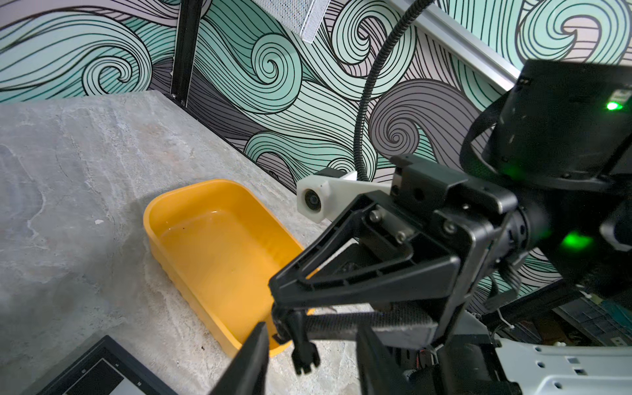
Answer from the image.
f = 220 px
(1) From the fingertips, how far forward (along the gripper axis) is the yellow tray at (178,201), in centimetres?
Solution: Approximately 23 centimetres
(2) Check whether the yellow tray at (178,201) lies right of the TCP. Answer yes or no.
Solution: No
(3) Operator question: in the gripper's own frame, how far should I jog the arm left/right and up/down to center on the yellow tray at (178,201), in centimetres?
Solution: 19 centimetres left and 6 centimetres down
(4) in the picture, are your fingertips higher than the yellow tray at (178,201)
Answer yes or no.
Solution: No
